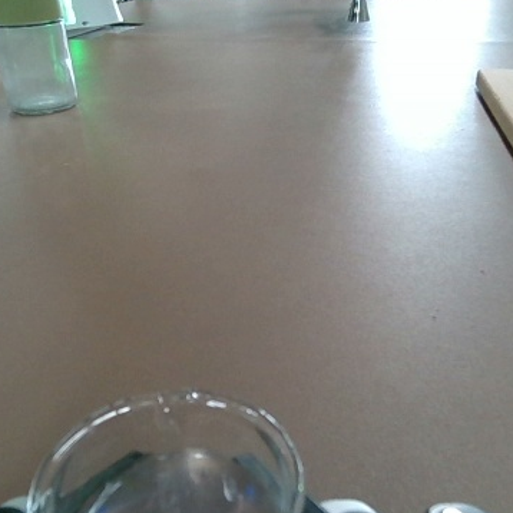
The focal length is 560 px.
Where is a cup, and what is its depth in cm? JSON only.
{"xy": [166, 502], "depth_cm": 13.5}
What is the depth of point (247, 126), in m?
0.492
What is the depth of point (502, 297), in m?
0.252
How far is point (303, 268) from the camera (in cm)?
28.0
